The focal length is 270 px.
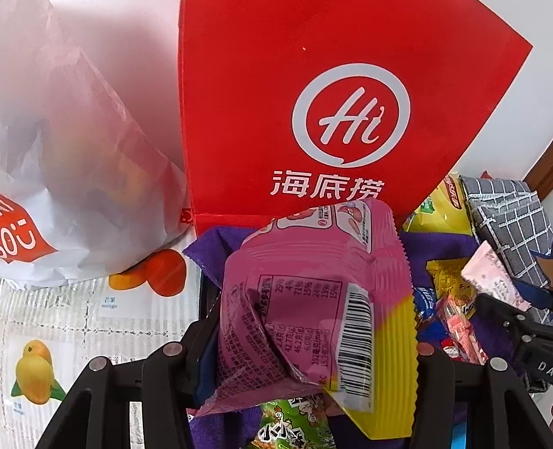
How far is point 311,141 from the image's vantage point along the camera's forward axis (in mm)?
177

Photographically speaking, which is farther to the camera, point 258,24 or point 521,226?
point 521,226

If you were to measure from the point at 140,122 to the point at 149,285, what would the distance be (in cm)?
16.3

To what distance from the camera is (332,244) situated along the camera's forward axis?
0.09 metres

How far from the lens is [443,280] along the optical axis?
245 millimetres

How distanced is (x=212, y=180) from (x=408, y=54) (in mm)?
161

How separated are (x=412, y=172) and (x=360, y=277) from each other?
164mm

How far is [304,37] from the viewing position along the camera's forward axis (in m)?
0.12

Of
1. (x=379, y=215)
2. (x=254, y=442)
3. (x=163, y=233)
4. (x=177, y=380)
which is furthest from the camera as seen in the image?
(x=163, y=233)

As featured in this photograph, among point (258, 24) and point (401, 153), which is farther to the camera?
point (401, 153)

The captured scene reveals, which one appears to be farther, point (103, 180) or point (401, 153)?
point (401, 153)

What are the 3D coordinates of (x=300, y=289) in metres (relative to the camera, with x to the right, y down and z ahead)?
(0.007, 0.019, 0.075)

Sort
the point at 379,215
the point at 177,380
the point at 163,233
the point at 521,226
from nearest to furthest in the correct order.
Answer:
the point at 177,380 < the point at 379,215 < the point at 163,233 < the point at 521,226

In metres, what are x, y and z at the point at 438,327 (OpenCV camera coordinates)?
(0.160, 0.104, 0.217)

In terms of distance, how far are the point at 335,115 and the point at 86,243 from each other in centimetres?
20.0

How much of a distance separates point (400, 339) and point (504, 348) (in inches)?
10.89

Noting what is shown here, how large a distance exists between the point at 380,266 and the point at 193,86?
0.13 meters

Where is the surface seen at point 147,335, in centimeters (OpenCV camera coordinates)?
(-11.3, 9.4, 19.7)

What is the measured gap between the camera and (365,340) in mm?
68

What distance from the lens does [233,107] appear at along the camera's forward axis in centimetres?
14.8

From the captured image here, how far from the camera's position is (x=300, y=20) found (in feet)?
0.35

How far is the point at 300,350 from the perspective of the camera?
0.07 meters

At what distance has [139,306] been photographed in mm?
212
